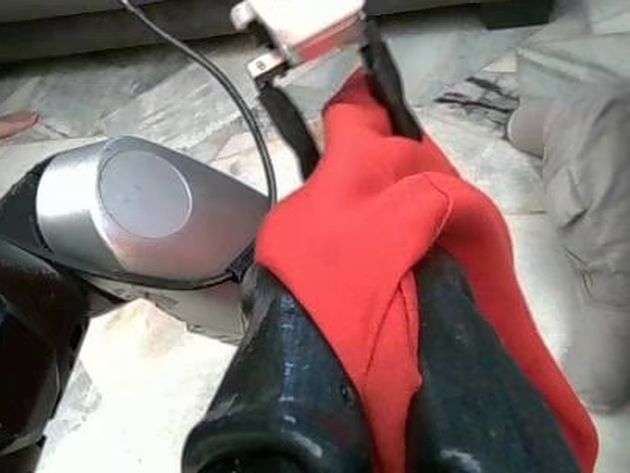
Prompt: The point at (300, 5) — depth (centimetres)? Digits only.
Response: 29.0

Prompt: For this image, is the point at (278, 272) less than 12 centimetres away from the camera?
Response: yes

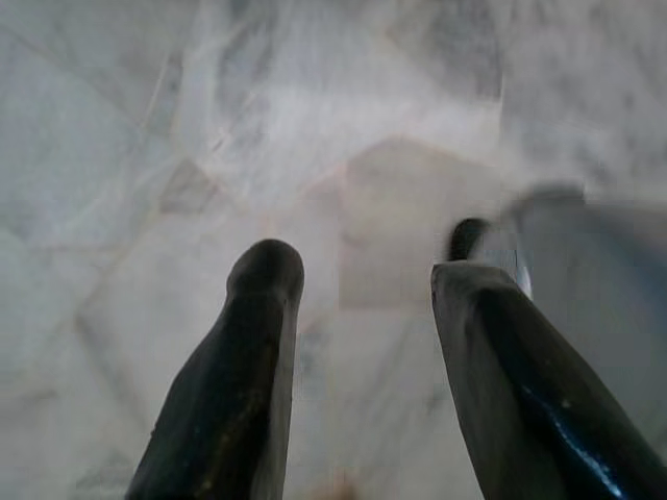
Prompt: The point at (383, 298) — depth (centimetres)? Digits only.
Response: 62.3

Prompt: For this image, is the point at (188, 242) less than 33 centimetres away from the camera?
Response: no

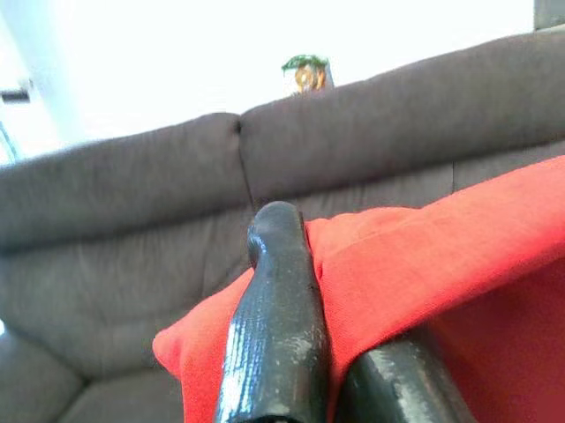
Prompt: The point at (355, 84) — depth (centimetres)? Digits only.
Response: 73.2

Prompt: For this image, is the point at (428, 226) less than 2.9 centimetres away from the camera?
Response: no

